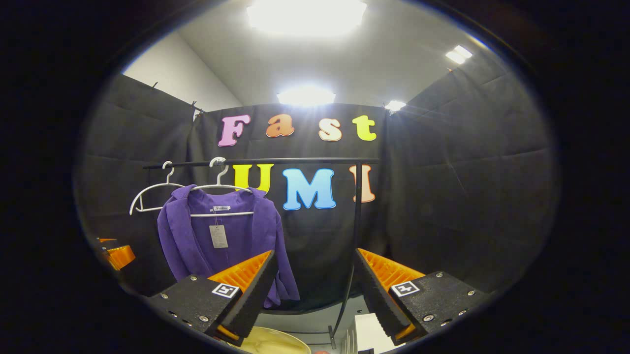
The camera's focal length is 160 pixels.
Along the camera's viewing axis, point (287, 199) is 1.1 m out.
The camera depth at point (285, 147) is 1.3 m.
The offset in depth of point (276, 131) relative to point (399, 161) is 0.2 m.
Given point (313, 93) and point (410, 167), the farther one from the lens is point (313, 93).
The distance from the camera to point (332, 136) comes out to 1.3 m.
Taking depth into account, point (276, 131) and point (285, 147) are 0.2 m apart.
Measured in 3D, the distance from point (313, 93) to point (399, 161) is 2.2 m.
